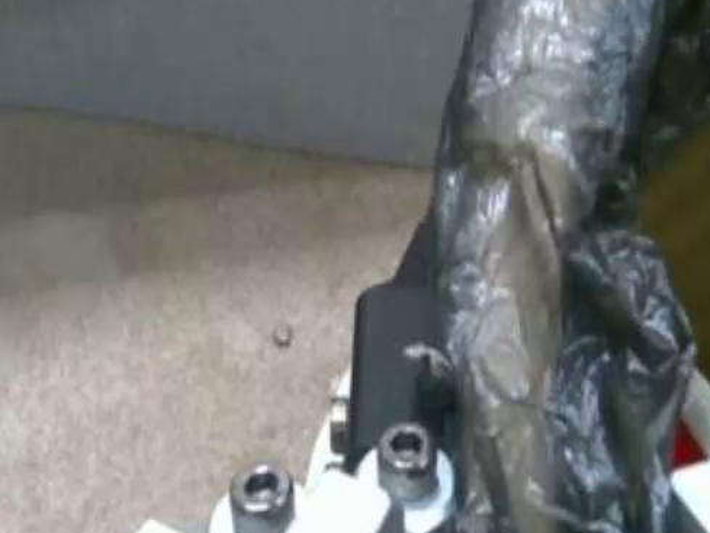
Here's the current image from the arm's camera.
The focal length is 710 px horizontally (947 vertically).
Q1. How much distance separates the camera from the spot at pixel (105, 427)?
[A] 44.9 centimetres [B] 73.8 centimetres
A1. A

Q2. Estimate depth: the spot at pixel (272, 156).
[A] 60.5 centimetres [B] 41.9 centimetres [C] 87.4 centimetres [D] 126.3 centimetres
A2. A

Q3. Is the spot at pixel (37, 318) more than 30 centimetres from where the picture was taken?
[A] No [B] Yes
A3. B

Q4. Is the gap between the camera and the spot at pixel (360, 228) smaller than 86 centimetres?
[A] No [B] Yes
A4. B

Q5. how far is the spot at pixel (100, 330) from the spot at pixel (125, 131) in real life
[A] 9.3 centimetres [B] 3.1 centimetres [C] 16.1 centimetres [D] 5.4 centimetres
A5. C

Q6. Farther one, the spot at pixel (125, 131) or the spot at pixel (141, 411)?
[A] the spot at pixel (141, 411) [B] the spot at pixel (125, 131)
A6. B

